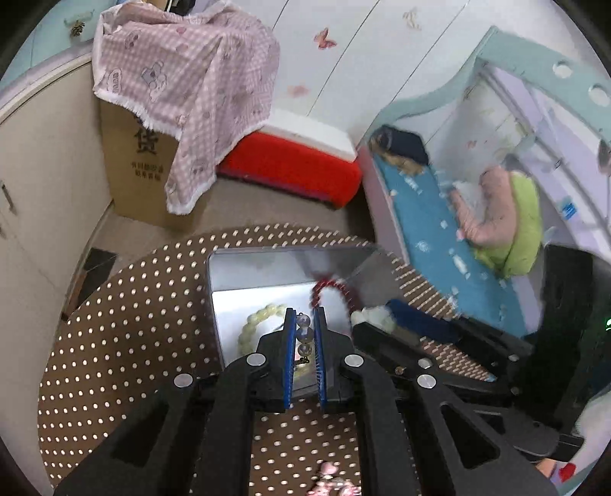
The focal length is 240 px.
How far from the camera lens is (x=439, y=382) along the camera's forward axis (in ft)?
0.203

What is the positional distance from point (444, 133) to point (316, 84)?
0.910m

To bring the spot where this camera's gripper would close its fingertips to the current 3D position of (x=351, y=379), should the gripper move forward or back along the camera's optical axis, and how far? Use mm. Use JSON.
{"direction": "back", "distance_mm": 59}

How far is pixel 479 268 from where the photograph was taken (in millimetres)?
1059

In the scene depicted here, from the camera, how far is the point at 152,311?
0.514 ft

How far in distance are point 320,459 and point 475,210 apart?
1477 millimetres

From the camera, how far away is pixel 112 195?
2.528ft

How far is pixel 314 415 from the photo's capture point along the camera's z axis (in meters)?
0.163

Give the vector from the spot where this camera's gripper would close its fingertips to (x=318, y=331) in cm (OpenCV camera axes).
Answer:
(0.5, -0.3, -3.3)

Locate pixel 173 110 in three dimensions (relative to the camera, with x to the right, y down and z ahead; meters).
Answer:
(-0.350, -0.385, 0.464)

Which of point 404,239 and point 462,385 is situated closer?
point 462,385

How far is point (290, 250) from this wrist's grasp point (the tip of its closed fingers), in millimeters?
48

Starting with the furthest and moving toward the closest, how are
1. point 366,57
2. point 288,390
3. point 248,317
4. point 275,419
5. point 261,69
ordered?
point 366,57 > point 261,69 > point 248,317 > point 275,419 > point 288,390

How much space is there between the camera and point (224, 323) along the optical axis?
176mm

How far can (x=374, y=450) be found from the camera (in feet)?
0.132

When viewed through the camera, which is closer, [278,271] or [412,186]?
[278,271]

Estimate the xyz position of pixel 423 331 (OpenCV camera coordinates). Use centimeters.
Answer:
(8.4, 5.4, 14.9)

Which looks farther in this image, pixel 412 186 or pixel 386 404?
pixel 412 186

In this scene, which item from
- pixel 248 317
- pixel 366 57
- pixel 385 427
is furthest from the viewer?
pixel 366 57

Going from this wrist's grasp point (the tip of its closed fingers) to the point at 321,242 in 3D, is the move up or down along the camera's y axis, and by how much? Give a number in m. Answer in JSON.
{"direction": "up", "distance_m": 0.050}

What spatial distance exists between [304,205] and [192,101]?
966mm

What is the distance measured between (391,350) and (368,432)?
7.6 centimetres

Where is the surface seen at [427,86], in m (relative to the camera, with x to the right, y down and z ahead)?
(0.718, -1.010, 0.995)

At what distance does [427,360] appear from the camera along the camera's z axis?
101 millimetres

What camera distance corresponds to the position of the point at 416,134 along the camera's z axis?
3.887ft

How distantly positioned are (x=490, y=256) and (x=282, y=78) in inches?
61.37

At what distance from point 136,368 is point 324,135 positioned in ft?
4.198
